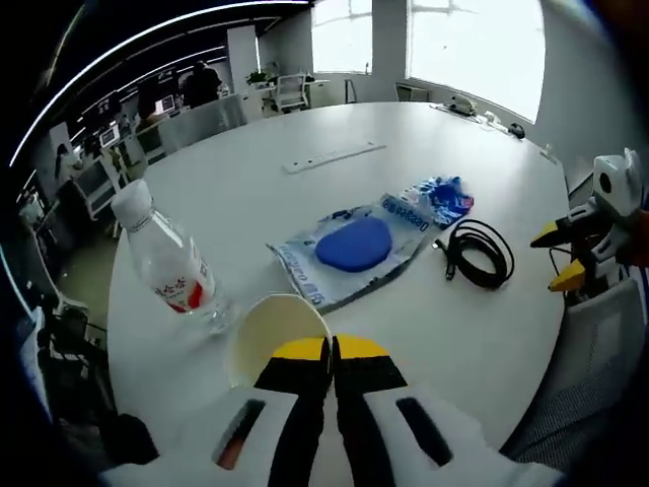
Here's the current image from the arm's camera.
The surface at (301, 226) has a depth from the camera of 0.319 m.
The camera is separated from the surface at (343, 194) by 0.377 m.
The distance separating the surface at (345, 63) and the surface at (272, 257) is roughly 4.020 m.
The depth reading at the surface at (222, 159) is 0.538 m.
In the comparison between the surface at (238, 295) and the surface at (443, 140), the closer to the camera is the surface at (238, 295).
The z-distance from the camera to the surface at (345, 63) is 2.777 m.
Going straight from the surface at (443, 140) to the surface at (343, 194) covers 0.520 m.
